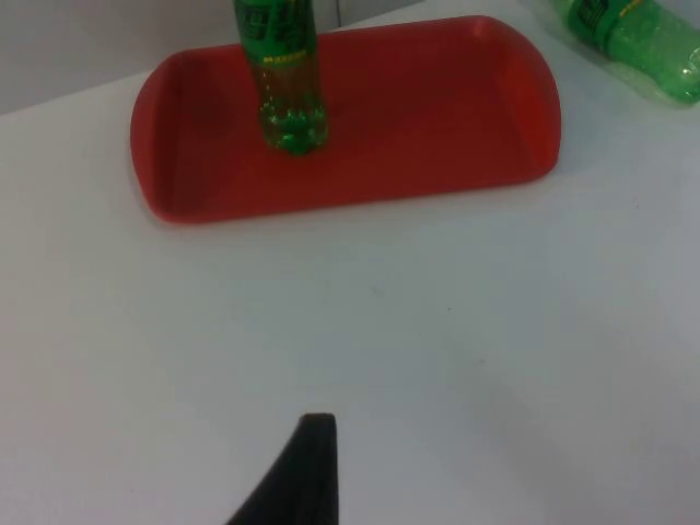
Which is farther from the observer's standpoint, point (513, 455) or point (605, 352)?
point (605, 352)

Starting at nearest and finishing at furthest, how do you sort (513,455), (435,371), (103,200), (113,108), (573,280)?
1. (513,455)
2. (435,371)
3. (573,280)
4. (103,200)
5. (113,108)

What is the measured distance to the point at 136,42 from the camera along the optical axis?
27.49 inches

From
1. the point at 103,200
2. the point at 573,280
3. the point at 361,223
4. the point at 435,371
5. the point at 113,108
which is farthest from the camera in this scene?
the point at 113,108

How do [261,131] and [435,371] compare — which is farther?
[261,131]

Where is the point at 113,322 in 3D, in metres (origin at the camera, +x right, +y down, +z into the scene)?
(-0.181, 0.036, 0.508)

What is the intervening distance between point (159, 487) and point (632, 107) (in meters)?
0.522

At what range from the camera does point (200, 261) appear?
542 millimetres

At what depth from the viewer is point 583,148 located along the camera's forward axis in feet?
1.965

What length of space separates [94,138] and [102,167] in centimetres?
4.9

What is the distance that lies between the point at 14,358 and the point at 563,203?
1.446ft

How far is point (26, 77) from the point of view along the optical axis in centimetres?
67.4

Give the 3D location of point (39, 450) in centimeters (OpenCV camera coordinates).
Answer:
(-20.6, 11.5, 44.3)

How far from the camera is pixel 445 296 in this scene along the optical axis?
503 mm

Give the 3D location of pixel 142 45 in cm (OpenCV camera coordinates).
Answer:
(-22.0, -23.9, 70.4)

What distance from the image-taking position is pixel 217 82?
692 millimetres

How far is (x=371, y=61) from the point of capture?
698 millimetres

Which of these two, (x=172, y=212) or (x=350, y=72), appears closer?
(x=172, y=212)

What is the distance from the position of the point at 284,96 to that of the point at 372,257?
16.0 centimetres

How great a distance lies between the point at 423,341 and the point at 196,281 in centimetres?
18.6

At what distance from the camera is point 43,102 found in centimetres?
69.8

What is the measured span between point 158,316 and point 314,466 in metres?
0.437

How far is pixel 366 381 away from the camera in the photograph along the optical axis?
460mm
